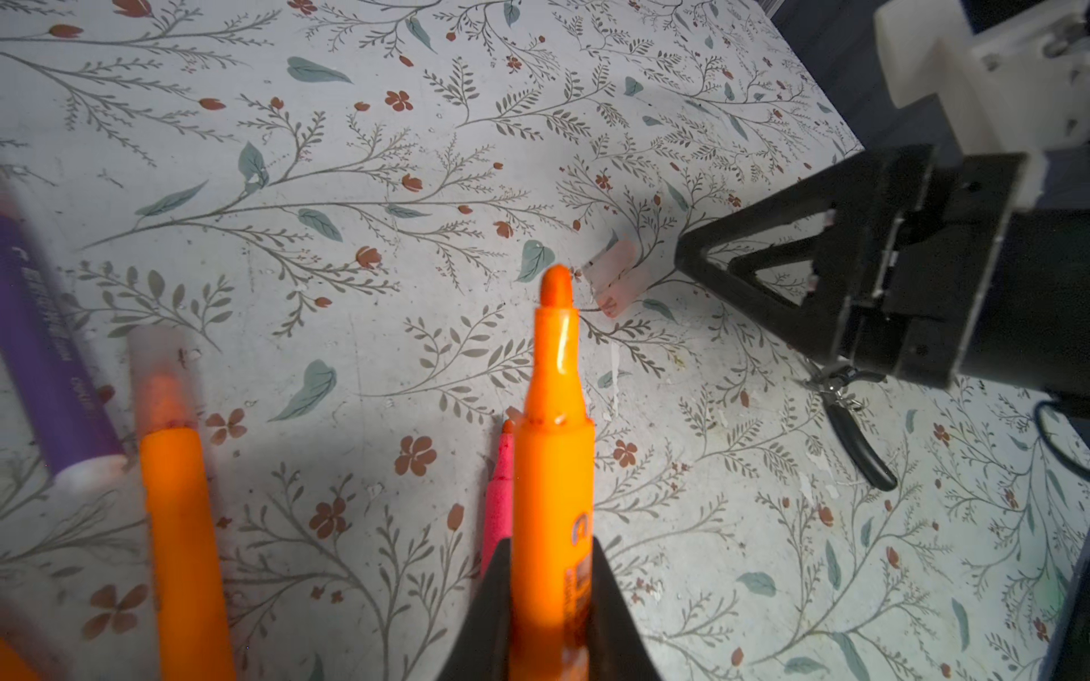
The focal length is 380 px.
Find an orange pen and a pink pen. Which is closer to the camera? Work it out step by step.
Orange pen: at (539, 486), depth ≈ 6.2 cm
Pink pen: at (501, 488), depth ≈ 15.8 cm
Depths: 6.2 < 15.8
Closer: orange pen
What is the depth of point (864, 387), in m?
0.30
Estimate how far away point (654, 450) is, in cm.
20.7
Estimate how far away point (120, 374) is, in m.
0.14
